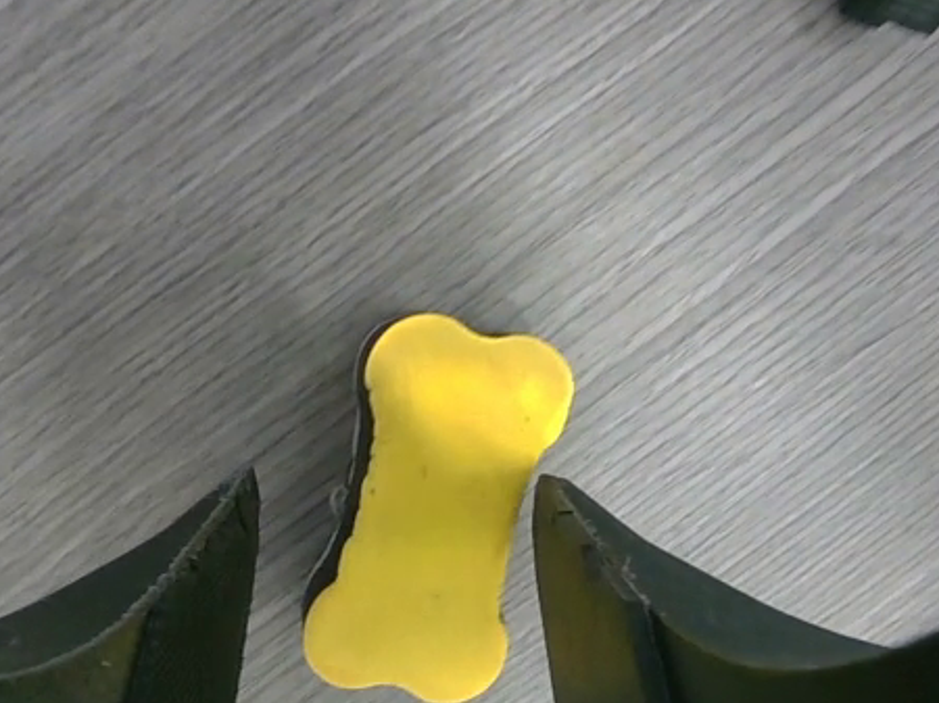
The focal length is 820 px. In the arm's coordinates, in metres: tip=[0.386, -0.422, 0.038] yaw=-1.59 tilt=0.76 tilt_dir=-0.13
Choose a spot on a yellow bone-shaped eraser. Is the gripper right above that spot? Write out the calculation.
Yellow bone-shaped eraser: pixel (443, 507)
Going straight down, the gripper lands at: (405, 486)
Offset right in the image ≈ 0.007 m
Offset up in the image ≈ -0.004 m
Image right, in the arm's axes = (cos(yaw), sin(yaw)) = (cos(-1.59), sin(-1.59)) = (-0.019, -1.000)
Image up, in the arm's axes = (-sin(yaw), cos(yaw)) = (1.000, -0.019)
Move = offset right * image right + offset up * image up = 0.007 * (-0.019, -1.000) + (-0.004) * (1.000, -0.019) = (-0.004, -0.007) m
Target = tip + move = (0.386, -0.422) + (-0.004, -0.007) = (0.382, -0.429) m
Distance to move = sqrt((-0.004)^2 + (-0.007)^2) = 0.008 m
Lined up (within 0.02 m)? 0.008 < 0.02, so yes
